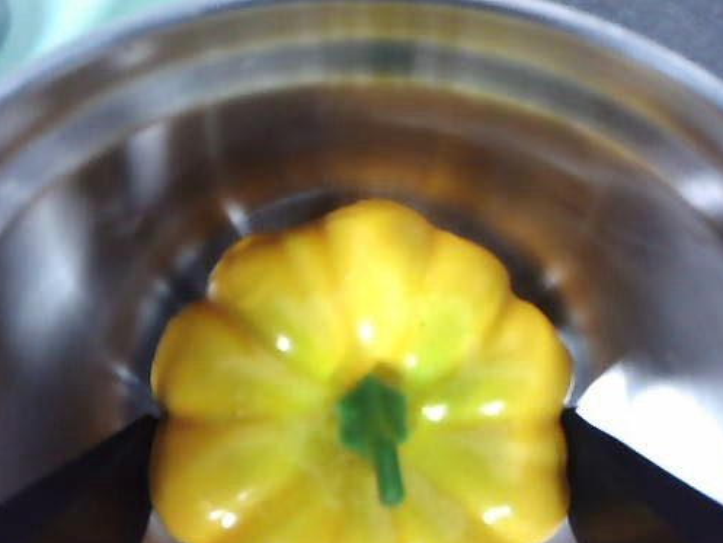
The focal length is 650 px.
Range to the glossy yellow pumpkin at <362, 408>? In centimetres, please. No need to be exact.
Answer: About 10 cm.
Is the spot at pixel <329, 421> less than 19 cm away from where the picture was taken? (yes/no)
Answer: Yes.
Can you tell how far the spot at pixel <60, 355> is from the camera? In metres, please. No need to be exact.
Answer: About 0.12 m.
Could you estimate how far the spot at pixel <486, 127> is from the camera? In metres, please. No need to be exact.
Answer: About 0.11 m.
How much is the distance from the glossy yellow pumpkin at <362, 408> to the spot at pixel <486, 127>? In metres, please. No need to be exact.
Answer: About 0.05 m.
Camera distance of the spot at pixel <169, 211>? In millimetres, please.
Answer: About 120 mm.
